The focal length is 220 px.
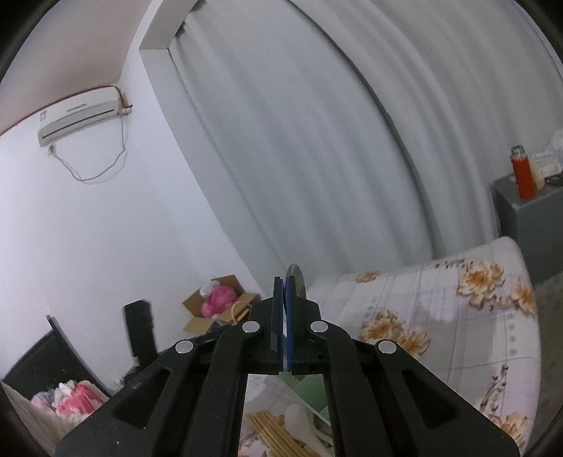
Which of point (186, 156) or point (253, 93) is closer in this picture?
point (253, 93)

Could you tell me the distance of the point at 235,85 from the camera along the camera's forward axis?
100.5 cm

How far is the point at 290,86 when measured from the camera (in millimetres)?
865

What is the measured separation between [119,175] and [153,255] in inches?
27.18

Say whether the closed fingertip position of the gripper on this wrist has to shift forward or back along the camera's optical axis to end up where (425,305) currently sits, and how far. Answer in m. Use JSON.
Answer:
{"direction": "forward", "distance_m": 0.220}

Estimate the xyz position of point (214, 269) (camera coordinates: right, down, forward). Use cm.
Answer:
(-52.6, 27.2, 146.8)

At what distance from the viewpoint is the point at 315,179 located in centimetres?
104.0

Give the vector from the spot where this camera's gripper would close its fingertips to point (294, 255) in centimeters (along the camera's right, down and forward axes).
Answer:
(4.0, 11.4, 120.7)

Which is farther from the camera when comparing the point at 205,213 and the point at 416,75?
the point at 205,213

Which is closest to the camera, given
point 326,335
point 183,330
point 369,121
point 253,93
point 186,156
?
point 326,335

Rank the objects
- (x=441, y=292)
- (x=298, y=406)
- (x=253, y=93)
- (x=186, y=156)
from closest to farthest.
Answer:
(x=298, y=406) → (x=441, y=292) → (x=253, y=93) → (x=186, y=156)

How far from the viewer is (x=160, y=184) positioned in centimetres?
137.8

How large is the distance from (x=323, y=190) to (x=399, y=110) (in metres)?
0.539

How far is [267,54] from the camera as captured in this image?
0.821 metres

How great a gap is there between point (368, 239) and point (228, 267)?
0.878 metres

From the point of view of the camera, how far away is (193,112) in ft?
3.896

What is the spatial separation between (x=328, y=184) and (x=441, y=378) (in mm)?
929

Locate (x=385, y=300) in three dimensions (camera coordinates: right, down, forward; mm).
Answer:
(224, 160, 443)

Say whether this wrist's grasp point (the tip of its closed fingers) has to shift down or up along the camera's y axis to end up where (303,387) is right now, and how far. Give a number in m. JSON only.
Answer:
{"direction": "down", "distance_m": 0.135}

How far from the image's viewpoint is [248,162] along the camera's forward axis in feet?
3.958

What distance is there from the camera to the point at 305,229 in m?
1.207

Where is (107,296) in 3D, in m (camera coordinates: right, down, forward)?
(-1.227, 0.448, 1.033)

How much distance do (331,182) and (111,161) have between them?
1.633 metres

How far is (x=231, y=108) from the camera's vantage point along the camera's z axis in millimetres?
1090

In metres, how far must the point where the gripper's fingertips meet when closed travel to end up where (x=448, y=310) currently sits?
0.356

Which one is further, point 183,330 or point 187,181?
point 183,330

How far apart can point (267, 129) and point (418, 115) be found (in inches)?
29.31
